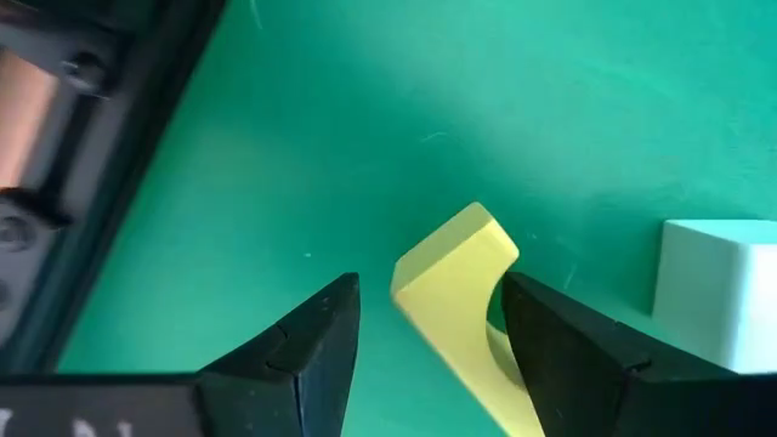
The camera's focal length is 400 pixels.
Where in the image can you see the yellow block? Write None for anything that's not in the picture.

[452, 293]

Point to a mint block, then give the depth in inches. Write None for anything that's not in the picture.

[716, 285], 3.6 inches

